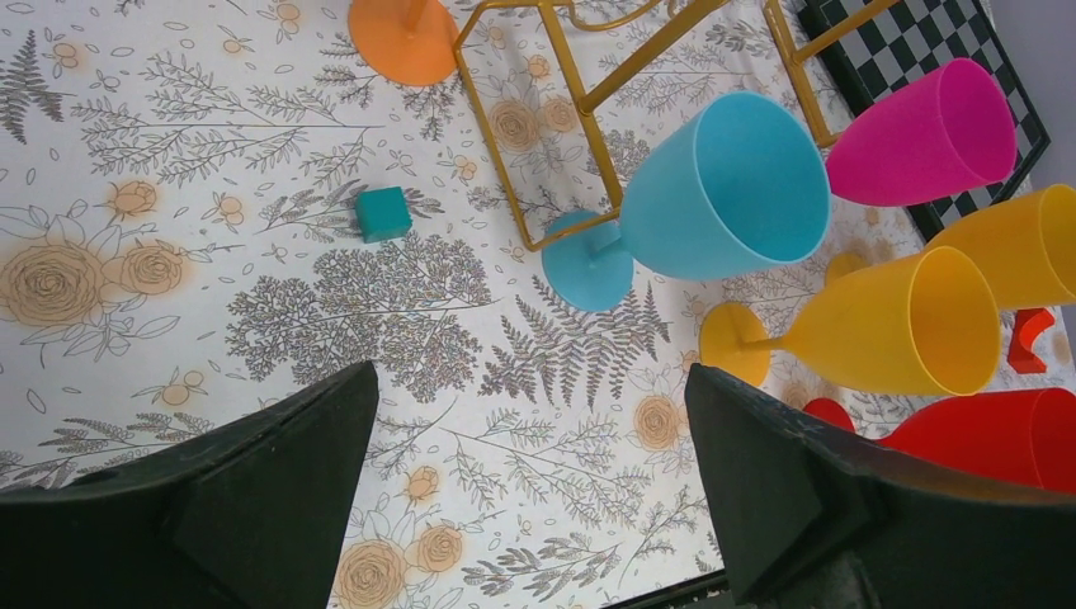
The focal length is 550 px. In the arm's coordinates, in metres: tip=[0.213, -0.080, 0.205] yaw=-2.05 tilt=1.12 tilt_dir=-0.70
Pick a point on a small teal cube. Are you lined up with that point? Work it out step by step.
Small teal cube: pixel (382, 215)
Spot straight below the gripper: (399, 402)
Error right in the image ≈ -0.021 m
Error up in the image ≈ 0.105 m
Image right, in the arm's axes = (cos(yaw), sin(yaw)) = (cos(-2.05), sin(-2.05)) = (-0.461, -0.887)
Image up, in the arm's axes = (-sin(yaw), cos(yaw)) = (0.887, -0.461)
Move = error right × image right + error up × image up = -0.021 × (-0.461, -0.887) + 0.105 × (0.887, -0.461) = (0.103, -0.030) m
Target = tip + move = (0.213, -0.080) + (0.103, -0.030) = (0.316, -0.110) m
Length of the move = √(0.103² + (-0.030)²) = 0.107 m
Lined up (within 0.02 m)? 0.107 ≥ 0.02, so no
